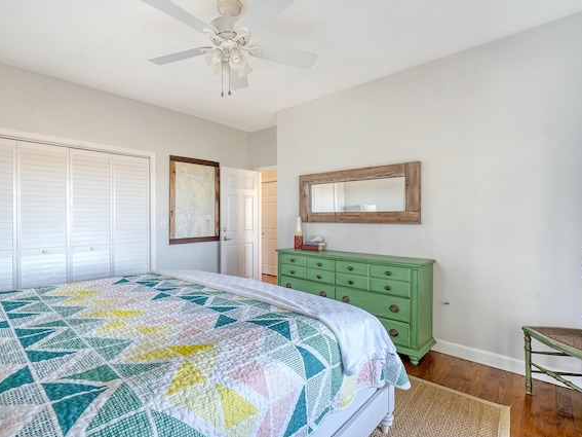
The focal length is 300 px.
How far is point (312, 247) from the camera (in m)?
3.424
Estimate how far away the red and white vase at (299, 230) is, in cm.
364.5
